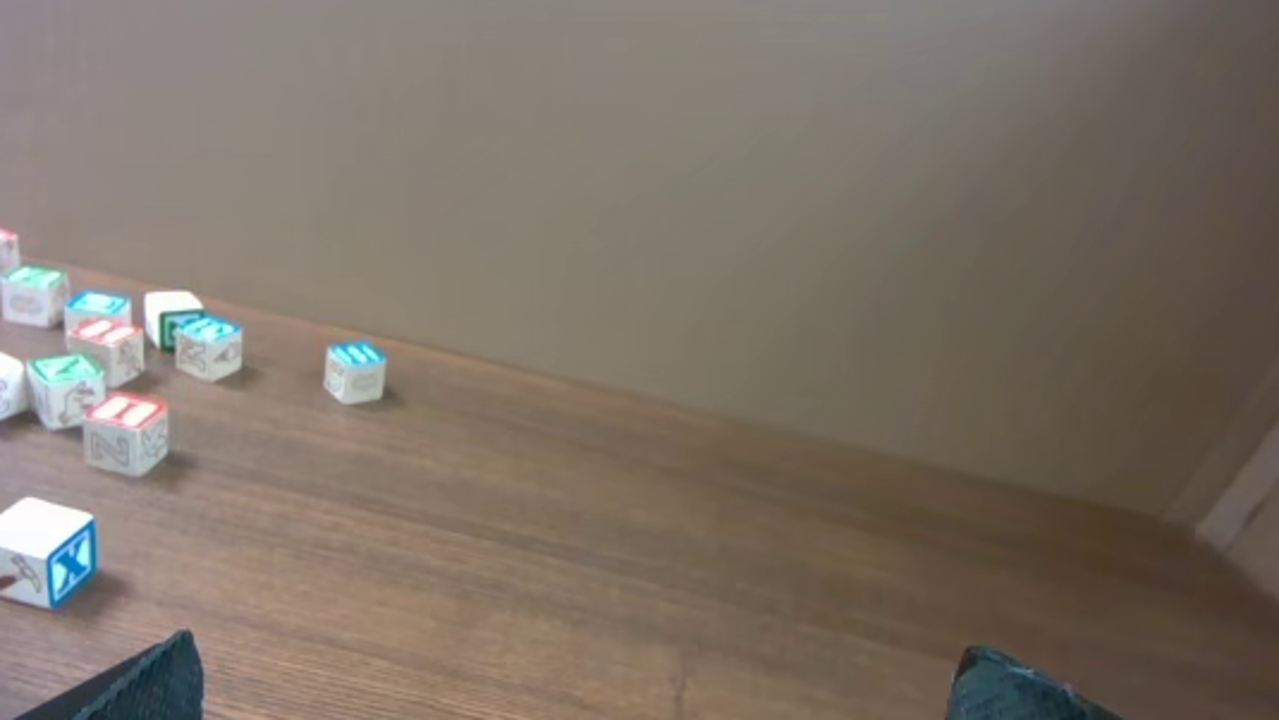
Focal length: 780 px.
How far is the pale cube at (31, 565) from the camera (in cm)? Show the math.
Physical size ≈ 3.9 cm
Edge pixels: (23, 601), (47, 503)
Size in pixels = √((47 - 23)² + (601 - 503)²) = 101 px
Depth = focal length × physical size / size in pixels = 780 × 3.9 / 101 = 30.1 cm
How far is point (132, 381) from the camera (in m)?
0.482
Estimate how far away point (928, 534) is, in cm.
54.6
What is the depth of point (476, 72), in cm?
55.3
